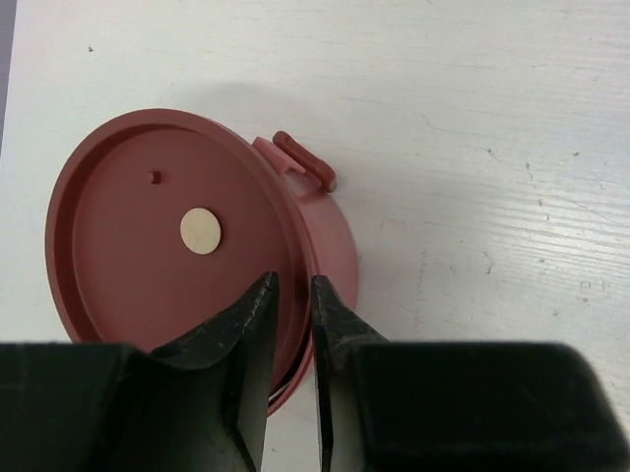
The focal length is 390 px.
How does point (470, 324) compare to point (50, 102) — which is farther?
point (50, 102)

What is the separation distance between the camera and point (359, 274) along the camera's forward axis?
8.59 inches

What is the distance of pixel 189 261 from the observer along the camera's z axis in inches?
6.99

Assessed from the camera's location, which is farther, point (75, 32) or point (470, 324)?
point (75, 32)

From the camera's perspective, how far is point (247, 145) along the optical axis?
0.509 feet

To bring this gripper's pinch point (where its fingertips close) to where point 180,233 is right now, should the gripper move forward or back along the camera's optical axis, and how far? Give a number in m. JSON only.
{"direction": "forward", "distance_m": 0.027}

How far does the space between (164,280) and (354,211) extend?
10.7 cm

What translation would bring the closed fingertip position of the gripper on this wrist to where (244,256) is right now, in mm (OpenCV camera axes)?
(-22, -10, 17)

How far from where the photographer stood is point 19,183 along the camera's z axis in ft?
1.07

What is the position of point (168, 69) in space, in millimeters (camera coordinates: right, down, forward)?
(-95, -117, 264)

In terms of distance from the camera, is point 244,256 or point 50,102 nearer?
point 244,256

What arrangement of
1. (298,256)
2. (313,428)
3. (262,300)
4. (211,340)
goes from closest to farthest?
1. (211,340)
2. (262,300)
3. (298,256)
4. (313,428)

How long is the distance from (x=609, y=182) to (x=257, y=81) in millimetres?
194

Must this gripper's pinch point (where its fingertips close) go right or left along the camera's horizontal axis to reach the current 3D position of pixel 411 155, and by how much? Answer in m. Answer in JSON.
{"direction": "right", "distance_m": 0.061}

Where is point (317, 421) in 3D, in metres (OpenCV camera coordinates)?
(0.001, 0.027, 0.057)

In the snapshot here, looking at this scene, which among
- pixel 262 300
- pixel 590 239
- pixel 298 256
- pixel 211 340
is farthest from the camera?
pixel 590 239

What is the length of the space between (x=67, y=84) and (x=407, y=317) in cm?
30.7

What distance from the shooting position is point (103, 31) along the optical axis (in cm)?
28.5

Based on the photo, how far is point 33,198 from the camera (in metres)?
0.32

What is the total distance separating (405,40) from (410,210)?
0.299 ft

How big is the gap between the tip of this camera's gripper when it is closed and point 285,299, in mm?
14

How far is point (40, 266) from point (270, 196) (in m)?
0.27

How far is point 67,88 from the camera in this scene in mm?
301

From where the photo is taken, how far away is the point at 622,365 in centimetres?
17.4

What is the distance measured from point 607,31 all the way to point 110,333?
0.913 ft

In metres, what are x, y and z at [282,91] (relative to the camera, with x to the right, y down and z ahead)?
(-0.015, -0.089, 0.233)

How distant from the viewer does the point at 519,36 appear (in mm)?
185
